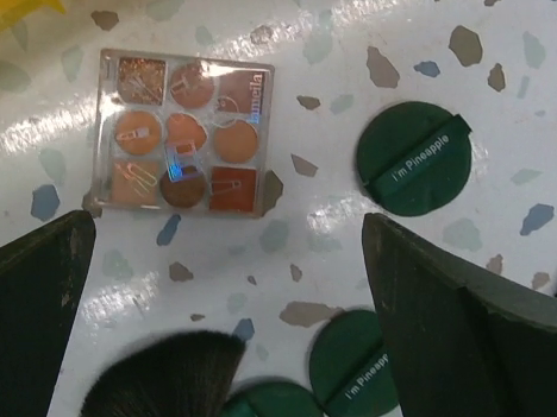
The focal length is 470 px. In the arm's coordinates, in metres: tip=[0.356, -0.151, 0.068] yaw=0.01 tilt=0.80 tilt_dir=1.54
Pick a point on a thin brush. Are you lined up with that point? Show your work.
Thin brush: pixel (171, 385)
Spot straight below the gripper: (226, 200)
Error right in the picture: about -0.023 m
Error up in the picture: about -0.080 m
Picture right, in the arm's axes = (cos(yaw), sin(yaw)) = (cos(0.01), sin(0.01)) = (1.000, 0.010)
Picture up, in the arm's axes = (-sin(yaw), cos(yaw)) = (-0.010, 1.000)
Move = error right * picture right + error up * picture up = -0.023 * (1.000, 0.010) + (-0.080) * (-0.010, 1.000) = (-0.022, -0.080) m
Target = tip + move = (0.356, -0.151) + (-0.022, -0.080) = (0.334, -0.231) m
Distance to move = sqrt((-0.022)^2 + (-0.080)^2) = 0.083 m
Lined up (within 0.02 m)? 0.083 >= 0.02, so no
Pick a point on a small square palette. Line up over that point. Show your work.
Small square palette: pixel (182, 121)
Spot straight below the gripper: (226, 200)
Error right in the picture: about -0.019 m
Error up in the picture: about 0.032 m
Picture right, in the arm's axes = (cos(yaw), sin(yaw)) = (cos(0.01), sin(0.01)) = (1.000, 0.010)
Picture up, in the arm's axes = (-sin(yaw), cos(yaw)) = (-0.010, 1.000)
Move = error right * picture right + error up * picture up = -0.019 * (1.000, 0.010) + 0.032 * (-0.010, 1.000) = (-0.019, 0.032) m
Target = tip + move = (0.356, -0.151) + (-0.019, 0.032) = (0.337, -0.119) m
Distance to move = sqrt((-0.019)^2 + 0.032^2) = 0.037 m
Lined up before moving (within 0.02 m)? 0.037 >= 0.02, so no
